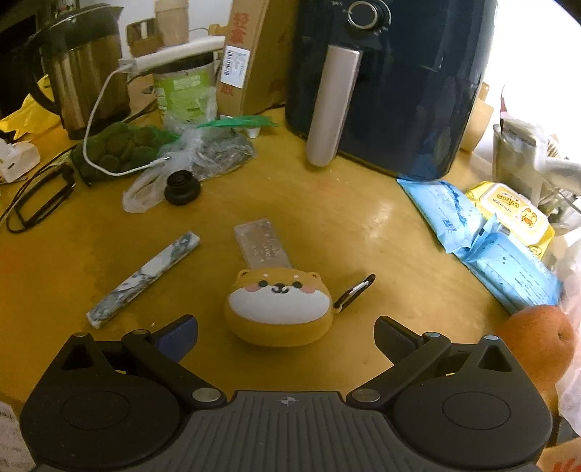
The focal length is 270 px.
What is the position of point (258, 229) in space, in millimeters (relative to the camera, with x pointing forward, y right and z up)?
(244, -25, 20)

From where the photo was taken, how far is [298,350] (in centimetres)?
18.3

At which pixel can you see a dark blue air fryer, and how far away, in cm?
[392, 87], 23.5 cm

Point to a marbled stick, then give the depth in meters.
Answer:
[143,276], 0.199 meters

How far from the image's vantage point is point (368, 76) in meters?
0.238

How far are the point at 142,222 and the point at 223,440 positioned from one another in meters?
0.258

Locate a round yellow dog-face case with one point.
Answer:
(278, 307)

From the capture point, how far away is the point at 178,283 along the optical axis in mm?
210

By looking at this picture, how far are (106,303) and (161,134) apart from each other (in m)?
0.232

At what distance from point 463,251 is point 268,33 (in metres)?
0.356

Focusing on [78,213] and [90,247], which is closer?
[90,247]

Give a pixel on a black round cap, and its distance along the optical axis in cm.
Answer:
[182, 188], 25.7 cm

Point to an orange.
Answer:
[537,341]

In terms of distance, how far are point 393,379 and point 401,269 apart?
0.618 ft

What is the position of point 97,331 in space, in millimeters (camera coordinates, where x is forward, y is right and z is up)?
(174, -153, -64)

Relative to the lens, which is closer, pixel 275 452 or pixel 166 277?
pixel 275 452

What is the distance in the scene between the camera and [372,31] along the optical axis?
7.75 inches

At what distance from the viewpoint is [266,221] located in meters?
0.247

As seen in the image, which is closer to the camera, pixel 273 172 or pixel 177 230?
pixel 177 230

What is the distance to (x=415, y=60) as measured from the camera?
7.96 inches

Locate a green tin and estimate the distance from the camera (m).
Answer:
[183,94], 0.327 m

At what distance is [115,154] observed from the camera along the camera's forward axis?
27.5 centimetres

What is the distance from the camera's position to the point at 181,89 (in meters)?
0.319
